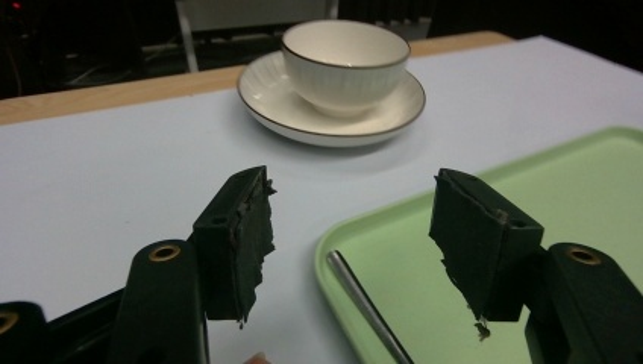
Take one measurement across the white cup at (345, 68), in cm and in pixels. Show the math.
True size ≈ 10.1 cm
Endpoints: (285, 68), (404, 68)
Size in pixels = 404 − 285 = 119 px
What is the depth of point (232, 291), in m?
0.076
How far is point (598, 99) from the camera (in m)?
0.411
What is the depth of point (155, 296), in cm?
5.7
